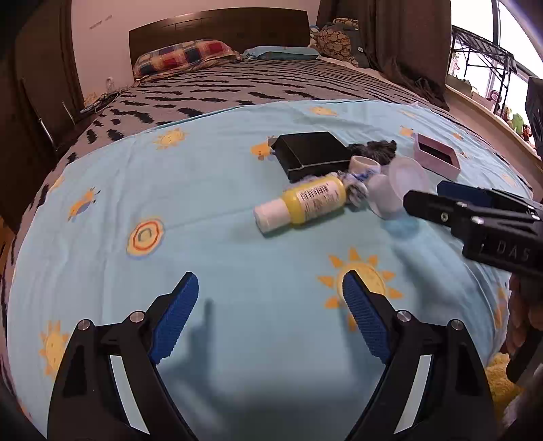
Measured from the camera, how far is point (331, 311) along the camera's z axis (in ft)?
0.420

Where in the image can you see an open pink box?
(438,156)

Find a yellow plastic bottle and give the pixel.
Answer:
(302,204)

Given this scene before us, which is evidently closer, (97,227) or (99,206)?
(97,227)

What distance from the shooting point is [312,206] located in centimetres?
17.0

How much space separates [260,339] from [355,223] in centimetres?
12.7

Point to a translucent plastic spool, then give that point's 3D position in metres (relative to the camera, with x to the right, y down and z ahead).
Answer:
(396, 190), at (0.100, -0.022, 0.145)

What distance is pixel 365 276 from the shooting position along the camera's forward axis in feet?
0.473

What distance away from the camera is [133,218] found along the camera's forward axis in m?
0.188

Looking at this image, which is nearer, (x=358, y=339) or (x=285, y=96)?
(x=358, y=339)

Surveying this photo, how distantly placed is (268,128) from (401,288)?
287 millimetres

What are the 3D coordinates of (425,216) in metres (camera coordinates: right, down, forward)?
(0.102, -0.001, 0.112)

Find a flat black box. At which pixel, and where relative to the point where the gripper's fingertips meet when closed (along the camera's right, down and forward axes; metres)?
(312,153), offset (0.045, -0.107, 0.090)

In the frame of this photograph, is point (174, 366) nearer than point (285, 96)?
Yes

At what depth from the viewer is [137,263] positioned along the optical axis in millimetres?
151

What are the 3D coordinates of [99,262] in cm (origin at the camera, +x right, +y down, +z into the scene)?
(-16.9, 4.3, 15.0)

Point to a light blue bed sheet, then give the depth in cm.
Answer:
(203,210), 19.3 cm

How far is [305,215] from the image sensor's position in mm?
171

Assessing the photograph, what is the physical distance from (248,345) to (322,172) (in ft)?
0.575

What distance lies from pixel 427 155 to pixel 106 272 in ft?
1.324

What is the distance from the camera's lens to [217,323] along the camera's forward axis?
4.86 inches

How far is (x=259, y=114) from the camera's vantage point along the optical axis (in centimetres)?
35.6

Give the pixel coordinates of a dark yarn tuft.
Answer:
(372, 148)
